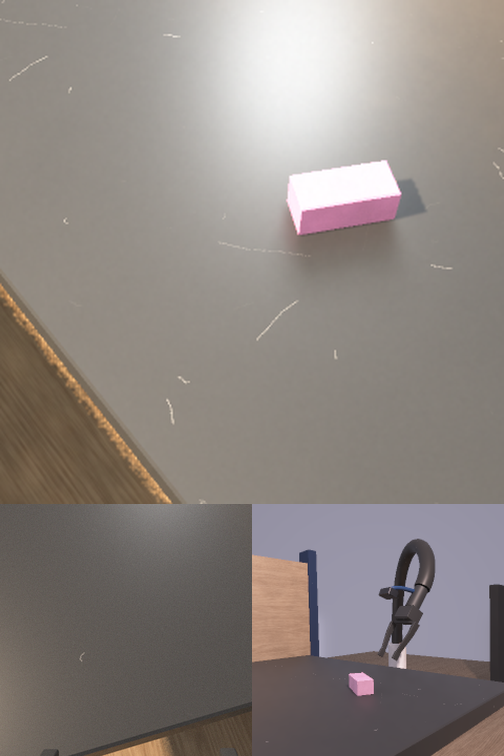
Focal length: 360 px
| the spot at (65,716) compared to the spot at (182,558), nearer | The spot at (65,716) |
| the spot at (201,615) range from camera | 225mm |
| the spot at (21,577) camera range | 245mm |
| the spot at (192,726) depth from viewpoint | 213mm |
| the spot at (245,574) distance to camera | 235mm |
| the spot at (30,515) distance from viewpoint | 265mm |
| straight-line distance the spot at (182,558) to the spot at (30,515) | 113mm |
